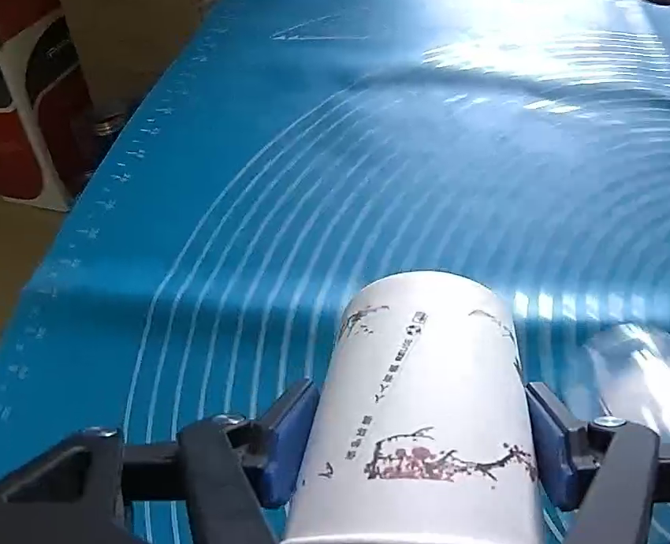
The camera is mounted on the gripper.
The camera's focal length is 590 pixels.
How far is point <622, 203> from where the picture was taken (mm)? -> 254 millimetres.
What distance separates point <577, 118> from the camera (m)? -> 0.297 metres.
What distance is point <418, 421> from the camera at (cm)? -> 10.1 centimetres.
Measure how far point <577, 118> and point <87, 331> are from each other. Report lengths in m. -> 0.269 metres.
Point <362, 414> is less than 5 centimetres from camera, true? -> No.
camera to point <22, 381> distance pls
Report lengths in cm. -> 21.6 centimetres.
